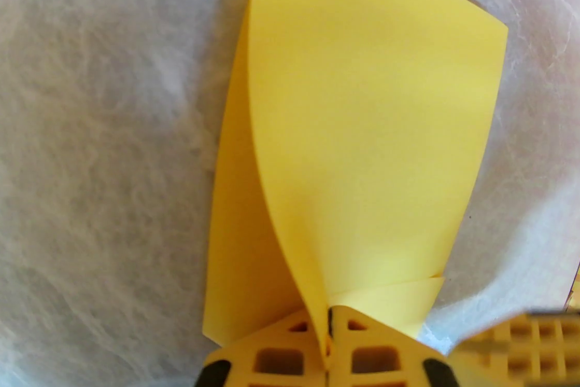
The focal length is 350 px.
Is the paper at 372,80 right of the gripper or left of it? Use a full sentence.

From the hand's current position, the paper at 372,80 is to the right.

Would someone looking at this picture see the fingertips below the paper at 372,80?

Yes.

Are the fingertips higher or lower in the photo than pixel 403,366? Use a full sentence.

In the photo, the fingertips appear higher than pixel 403,366.

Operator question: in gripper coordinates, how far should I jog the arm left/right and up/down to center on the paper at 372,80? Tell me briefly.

Move the gripper 21 mm right and 56 mm up.

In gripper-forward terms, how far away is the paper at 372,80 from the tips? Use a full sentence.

Along the tool axis, the paper at 372,80 sits beyond the tool tip by 27 mm.

